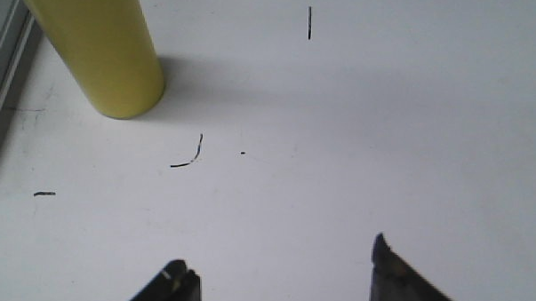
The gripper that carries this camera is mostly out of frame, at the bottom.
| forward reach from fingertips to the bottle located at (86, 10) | 16.8 centimeters. |
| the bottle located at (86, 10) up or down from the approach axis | Up. |
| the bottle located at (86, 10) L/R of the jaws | Left. |
